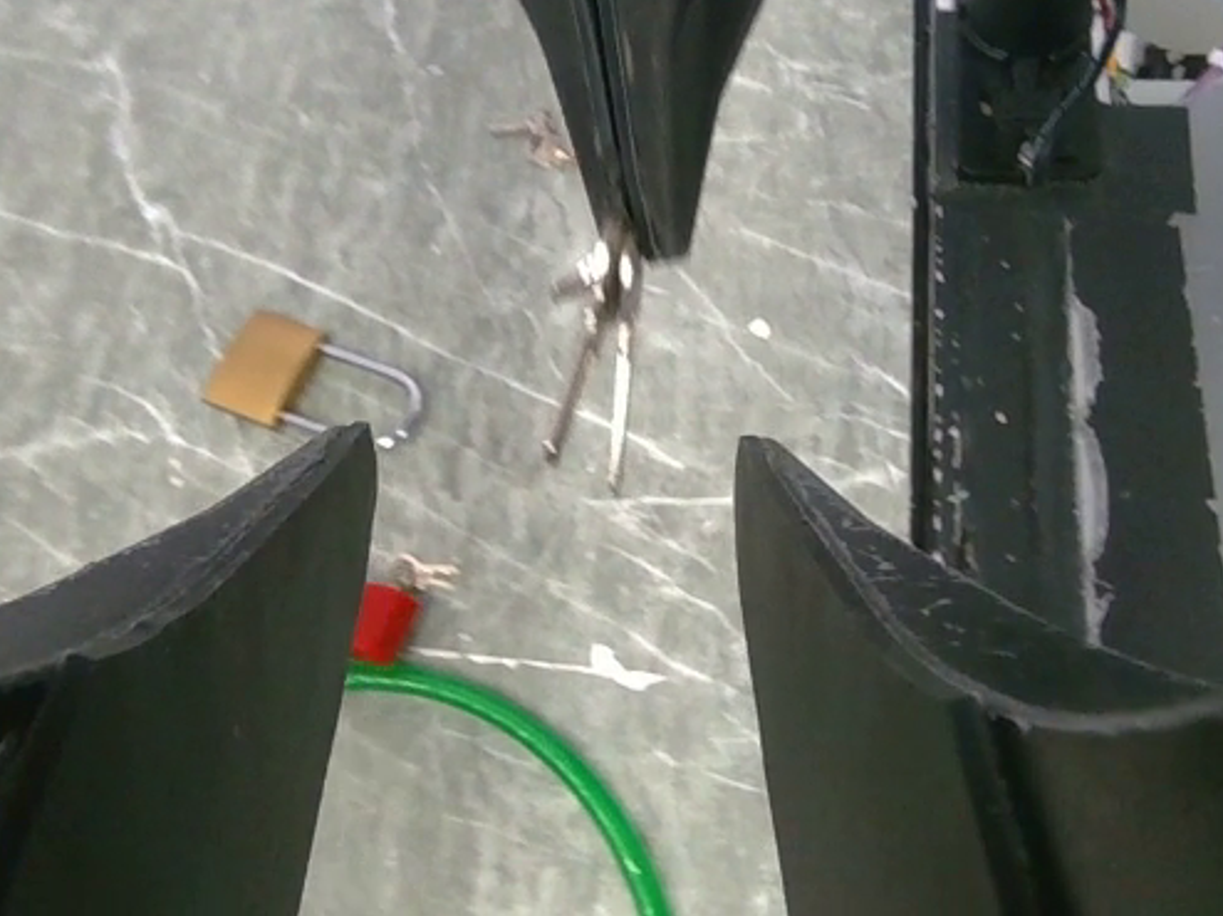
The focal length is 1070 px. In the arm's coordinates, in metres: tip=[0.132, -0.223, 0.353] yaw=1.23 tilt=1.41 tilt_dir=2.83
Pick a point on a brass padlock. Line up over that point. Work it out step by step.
Brass padlock: pixel (266, 367)
Spot straight below the gripper: (740, 781)
Offset right in the picture ≈ -0.231 m
Offset up in the picture ≈ 0.198 m
Picture right, in the arm's axes = (cos(yaw), sin(yaw)) = (cos(1.23), sin(1.23)) = (0.334, 0.942)
Picture up, in the arm's axes = (-sin(yaw), cos(yaw)) = (-0.942, 0.334)
Move = offset right * picture right + offset up * picture up = -0.231 * (0.334, 0.942) + 0.198 * (-0.942, 0.334) = (-0.264, -0.151) m
Goal = tip + move = (0.132, -0.223) + (-0.264, -0.151) = (-0.132, -0.374) m
Distance to move = sqrt((-0.264)^2 + (-0.151)^2) = 0.304 m
Lined up already (within 0.02 m)? 0.304 >= 0.02, so no
